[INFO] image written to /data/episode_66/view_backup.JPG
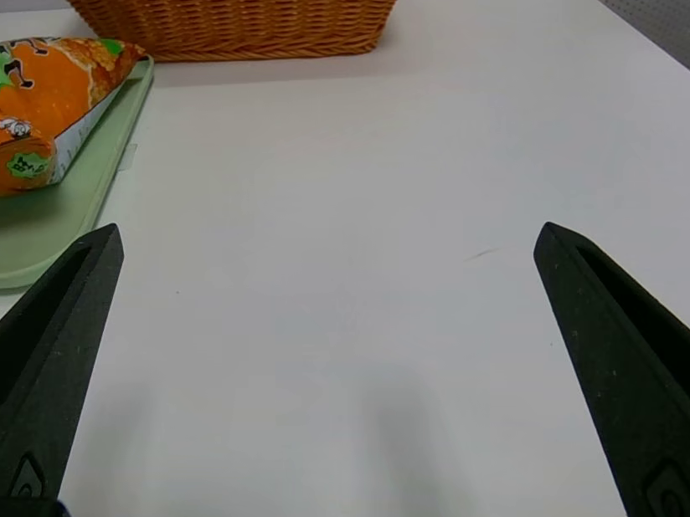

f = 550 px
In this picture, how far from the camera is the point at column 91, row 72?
0.324 m
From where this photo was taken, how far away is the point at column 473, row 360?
0.221 m
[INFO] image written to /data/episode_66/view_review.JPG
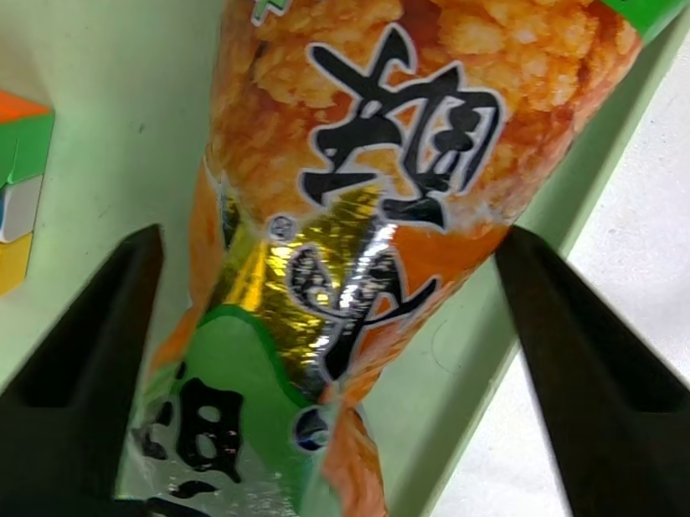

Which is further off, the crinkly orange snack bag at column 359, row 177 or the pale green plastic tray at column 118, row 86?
the pale green plastic tray
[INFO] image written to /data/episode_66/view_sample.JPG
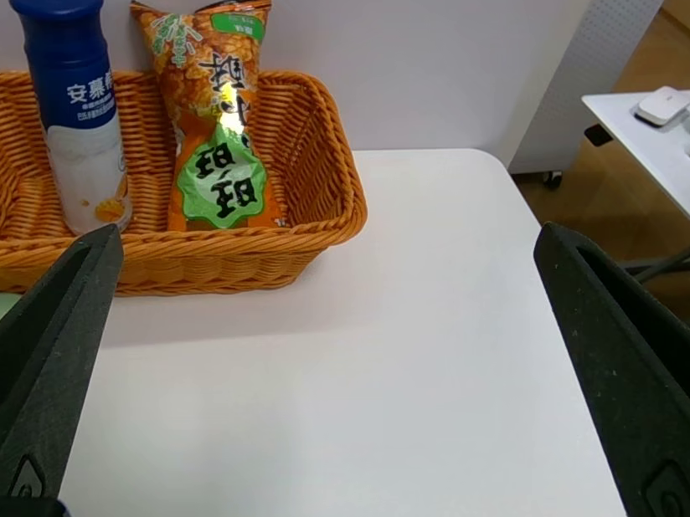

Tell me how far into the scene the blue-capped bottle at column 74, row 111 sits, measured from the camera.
0.310 m
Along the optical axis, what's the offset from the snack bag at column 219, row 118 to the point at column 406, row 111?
0.156 m
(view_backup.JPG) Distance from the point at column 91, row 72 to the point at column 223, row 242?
0.156 m
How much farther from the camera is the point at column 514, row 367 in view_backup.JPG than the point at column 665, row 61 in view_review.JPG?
0.076 m
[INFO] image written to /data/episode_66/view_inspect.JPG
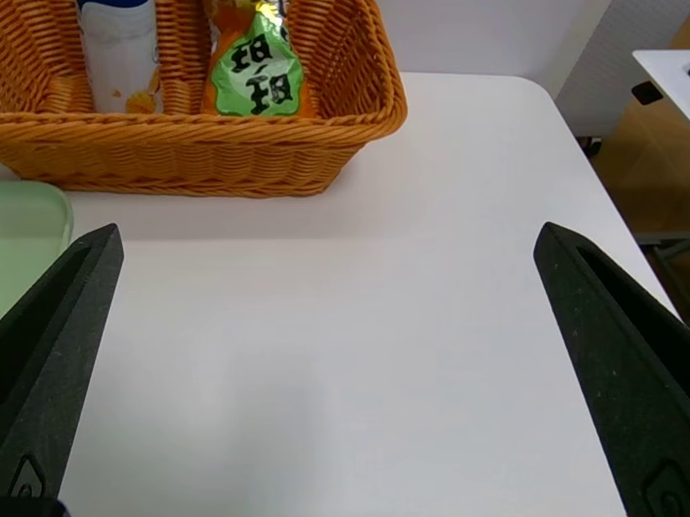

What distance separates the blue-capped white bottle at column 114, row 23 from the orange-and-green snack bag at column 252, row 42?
0.086 m
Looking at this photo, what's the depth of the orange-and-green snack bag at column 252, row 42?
0.352 m
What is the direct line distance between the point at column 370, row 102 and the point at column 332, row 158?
0.048 m
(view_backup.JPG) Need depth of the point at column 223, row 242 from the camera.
0.268 m
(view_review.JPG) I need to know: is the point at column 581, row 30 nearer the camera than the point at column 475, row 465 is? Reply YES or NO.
YES
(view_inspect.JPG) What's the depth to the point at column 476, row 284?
0.378 m
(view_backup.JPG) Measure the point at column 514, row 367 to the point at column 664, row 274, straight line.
0.093 m
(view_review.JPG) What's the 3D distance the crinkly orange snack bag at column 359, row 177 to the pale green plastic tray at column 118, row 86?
0.089 m
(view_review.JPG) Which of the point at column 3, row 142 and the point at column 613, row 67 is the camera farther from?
the point at column 3, row 142
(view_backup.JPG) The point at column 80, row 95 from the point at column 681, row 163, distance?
0.348 m
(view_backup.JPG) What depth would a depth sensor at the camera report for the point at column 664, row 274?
0.259 m
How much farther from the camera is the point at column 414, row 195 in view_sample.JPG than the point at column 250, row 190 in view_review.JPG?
0.416 m
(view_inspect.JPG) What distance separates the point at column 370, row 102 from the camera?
0.368 m
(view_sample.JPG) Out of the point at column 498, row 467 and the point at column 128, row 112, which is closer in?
the point at column 498, row 467
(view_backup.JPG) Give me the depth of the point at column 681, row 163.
0.328 m
